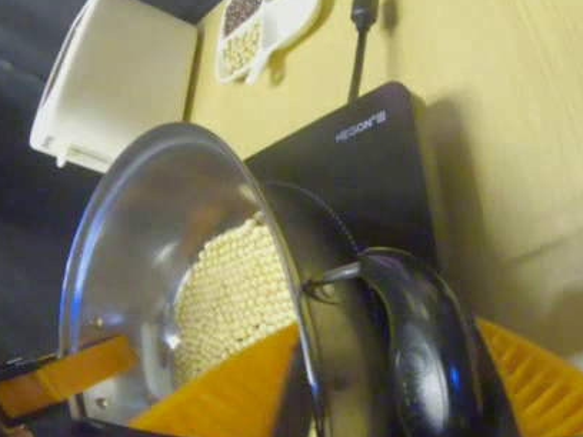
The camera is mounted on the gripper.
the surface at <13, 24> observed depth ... 57cm
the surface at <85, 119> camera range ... 47cm
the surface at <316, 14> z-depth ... 38cm
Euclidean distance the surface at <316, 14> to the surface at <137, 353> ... 35cm
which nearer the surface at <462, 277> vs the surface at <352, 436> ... the surface at <352, 436>
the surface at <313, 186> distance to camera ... 27cm
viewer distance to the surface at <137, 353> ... 32cm
